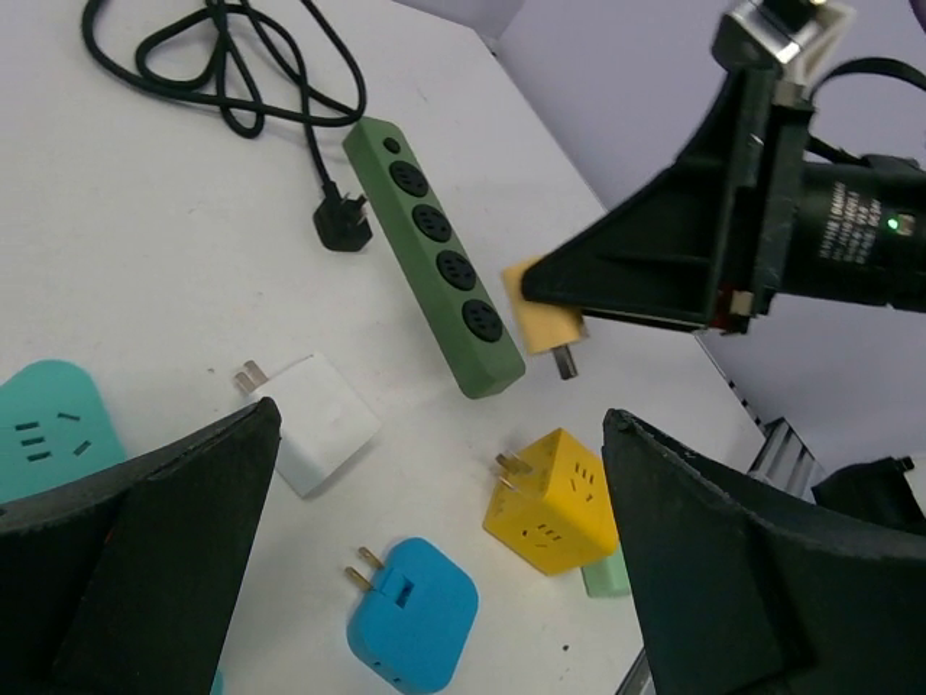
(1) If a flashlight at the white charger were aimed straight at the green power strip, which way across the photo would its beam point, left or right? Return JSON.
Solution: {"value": "right"}
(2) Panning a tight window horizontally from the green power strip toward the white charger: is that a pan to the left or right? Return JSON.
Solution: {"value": "left"}
